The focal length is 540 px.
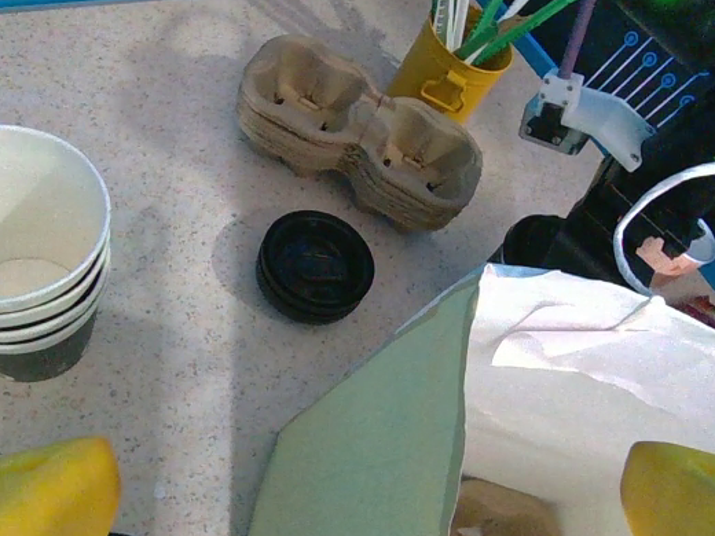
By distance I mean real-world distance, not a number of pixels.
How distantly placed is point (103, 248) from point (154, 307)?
15.6 cm

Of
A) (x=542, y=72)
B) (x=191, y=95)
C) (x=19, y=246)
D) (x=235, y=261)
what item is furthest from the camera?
(x=542, y=72)

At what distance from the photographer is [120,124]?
1.482 feet

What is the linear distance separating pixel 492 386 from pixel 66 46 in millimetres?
464

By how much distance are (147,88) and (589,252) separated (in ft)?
1.296

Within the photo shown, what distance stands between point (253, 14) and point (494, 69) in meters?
0.264

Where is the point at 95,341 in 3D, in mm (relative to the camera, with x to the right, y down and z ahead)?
(-179, 50, 365)

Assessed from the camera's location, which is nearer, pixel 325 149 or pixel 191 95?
pixel 325 149

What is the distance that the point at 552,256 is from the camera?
1.076 feet

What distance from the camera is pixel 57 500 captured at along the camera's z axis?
78 millimetres

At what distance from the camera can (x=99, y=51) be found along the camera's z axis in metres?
0.480

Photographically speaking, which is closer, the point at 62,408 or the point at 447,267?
the point at 62,408

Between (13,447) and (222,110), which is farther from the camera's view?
(222,110)

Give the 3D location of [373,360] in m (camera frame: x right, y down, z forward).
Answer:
(0.007, 0.040, 0.229)

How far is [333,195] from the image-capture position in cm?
50.1

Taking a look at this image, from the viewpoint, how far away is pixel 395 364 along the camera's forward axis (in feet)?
0.666

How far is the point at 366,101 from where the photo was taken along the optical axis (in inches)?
18.33

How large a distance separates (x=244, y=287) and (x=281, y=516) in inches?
7.60

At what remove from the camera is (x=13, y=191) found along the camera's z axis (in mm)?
268

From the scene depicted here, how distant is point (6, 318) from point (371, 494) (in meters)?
0.169

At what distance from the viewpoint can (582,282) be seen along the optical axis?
0.174 metres

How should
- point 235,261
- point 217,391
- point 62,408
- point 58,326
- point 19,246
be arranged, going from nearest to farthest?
point 58,326 → point 19,246 → point 62,408 → point 217,391 → point 235,261

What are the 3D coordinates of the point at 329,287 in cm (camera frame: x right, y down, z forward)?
(-2.2, 1.6, 42.1)
